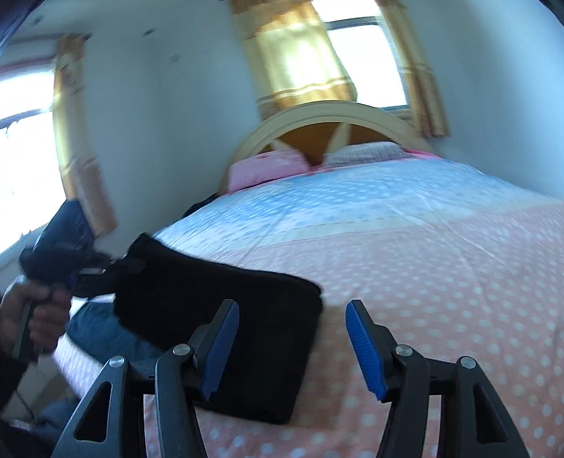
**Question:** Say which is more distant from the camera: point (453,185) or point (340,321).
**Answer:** point (453,185)

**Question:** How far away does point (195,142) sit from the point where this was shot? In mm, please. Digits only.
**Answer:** 2040

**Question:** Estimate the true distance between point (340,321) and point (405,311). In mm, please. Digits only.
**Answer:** 72

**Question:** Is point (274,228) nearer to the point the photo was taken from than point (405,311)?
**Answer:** No.

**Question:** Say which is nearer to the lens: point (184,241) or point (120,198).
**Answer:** point (184,241)

